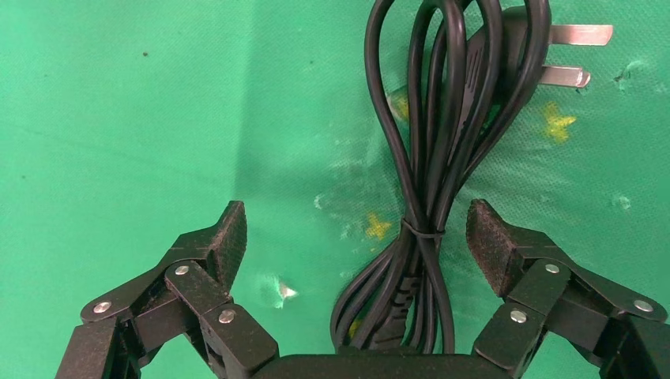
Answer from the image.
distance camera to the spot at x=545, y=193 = 137 mm
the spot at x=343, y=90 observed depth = 156 mm
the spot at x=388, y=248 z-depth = 157 mm
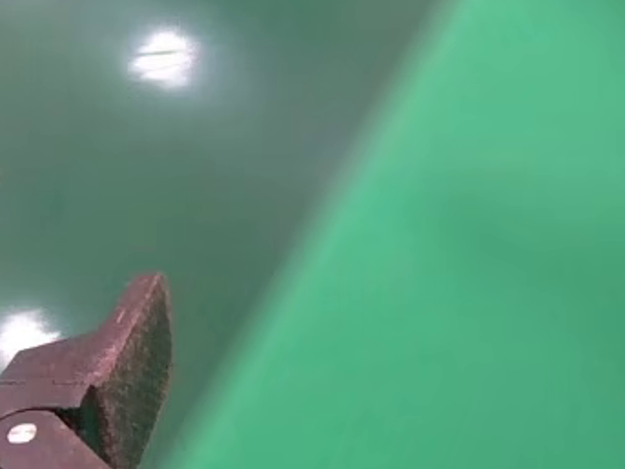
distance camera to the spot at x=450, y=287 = 305 mm
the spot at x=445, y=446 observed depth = 296 mm
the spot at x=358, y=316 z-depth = 326 mm
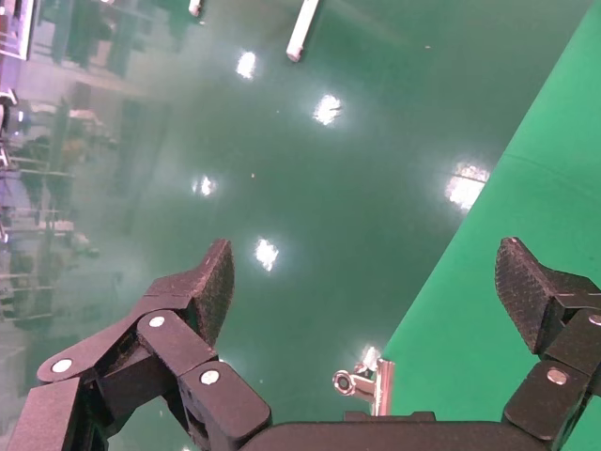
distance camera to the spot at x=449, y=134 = 366 mm
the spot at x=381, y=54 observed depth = 431 mm
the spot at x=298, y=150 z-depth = 535 mm
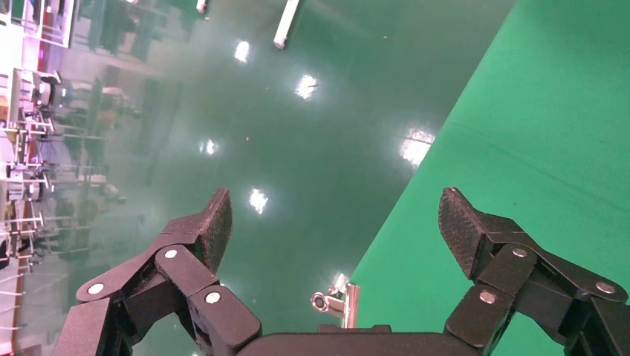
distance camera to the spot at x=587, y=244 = 255 mm
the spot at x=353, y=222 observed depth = 426 mm
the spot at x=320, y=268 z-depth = 465 mm
